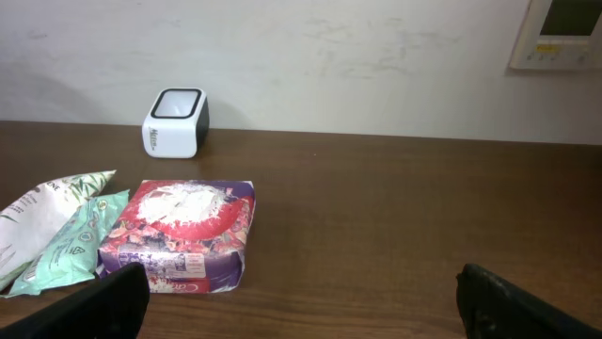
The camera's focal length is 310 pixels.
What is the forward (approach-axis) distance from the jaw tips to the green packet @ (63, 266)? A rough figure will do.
The green packet @ (63, 266): 14 centimeters.
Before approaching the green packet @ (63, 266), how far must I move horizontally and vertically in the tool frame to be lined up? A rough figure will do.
Go 21 centimeters left and 12 centimeters down.
